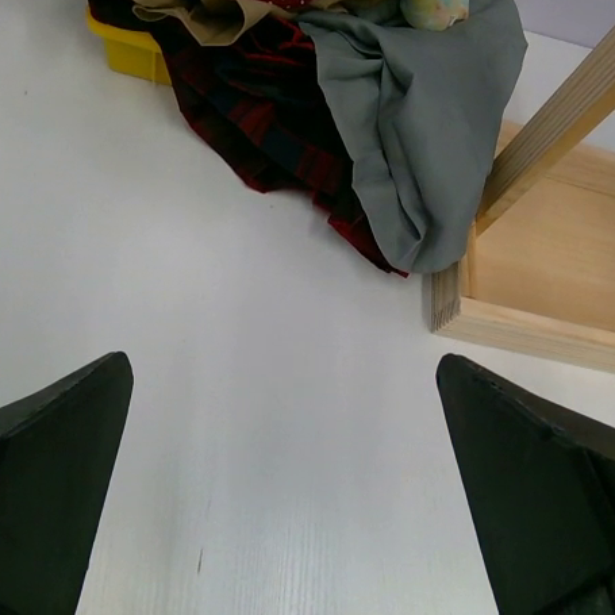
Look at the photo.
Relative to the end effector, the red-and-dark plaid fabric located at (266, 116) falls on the left.
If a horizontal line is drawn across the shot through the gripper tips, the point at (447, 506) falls below it.
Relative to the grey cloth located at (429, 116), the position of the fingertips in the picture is lower.
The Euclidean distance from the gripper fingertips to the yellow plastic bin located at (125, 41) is 41.9cm.
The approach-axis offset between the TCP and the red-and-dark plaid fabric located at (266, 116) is 32.7cm.
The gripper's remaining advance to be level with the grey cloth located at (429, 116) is 28.9cm.
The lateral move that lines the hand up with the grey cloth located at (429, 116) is 10.4cm to the right.
